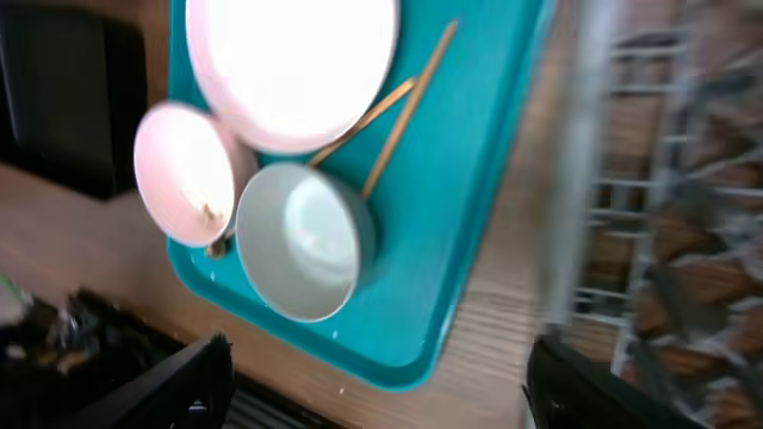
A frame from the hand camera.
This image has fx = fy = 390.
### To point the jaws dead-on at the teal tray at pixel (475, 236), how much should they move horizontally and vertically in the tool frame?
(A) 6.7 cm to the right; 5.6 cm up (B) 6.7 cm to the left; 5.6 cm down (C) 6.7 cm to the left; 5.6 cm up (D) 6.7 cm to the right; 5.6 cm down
(D)

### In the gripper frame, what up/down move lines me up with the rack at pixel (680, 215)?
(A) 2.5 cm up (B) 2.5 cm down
(B)

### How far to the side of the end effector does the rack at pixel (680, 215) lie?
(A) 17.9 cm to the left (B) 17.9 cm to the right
(B)

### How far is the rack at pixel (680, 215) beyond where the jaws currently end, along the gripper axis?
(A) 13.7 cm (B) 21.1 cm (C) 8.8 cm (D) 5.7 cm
(A)

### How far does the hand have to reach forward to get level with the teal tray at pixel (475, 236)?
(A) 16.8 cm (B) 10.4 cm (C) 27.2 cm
(A)

